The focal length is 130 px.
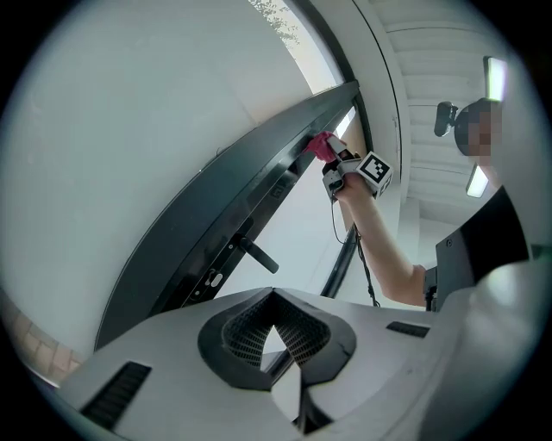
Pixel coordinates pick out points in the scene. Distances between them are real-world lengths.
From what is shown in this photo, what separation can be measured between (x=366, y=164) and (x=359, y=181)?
4.3 cm

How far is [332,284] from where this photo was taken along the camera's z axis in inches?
31.63

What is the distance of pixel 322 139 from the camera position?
32.3 centimetres

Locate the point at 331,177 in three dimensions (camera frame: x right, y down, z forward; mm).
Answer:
(134, -95, 304)

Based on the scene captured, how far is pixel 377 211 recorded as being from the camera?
264mm

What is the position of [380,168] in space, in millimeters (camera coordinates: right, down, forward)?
(232, -107, 239)

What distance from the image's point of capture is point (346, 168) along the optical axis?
28.8cm

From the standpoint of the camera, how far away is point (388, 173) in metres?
0.231

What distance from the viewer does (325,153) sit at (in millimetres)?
331

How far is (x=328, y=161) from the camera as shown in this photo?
0.344 meters

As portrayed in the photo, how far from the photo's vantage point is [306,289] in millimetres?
623

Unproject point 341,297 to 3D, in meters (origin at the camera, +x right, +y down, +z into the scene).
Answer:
(0.453, 0.579, 0.779)

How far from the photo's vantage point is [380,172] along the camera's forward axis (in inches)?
9.39
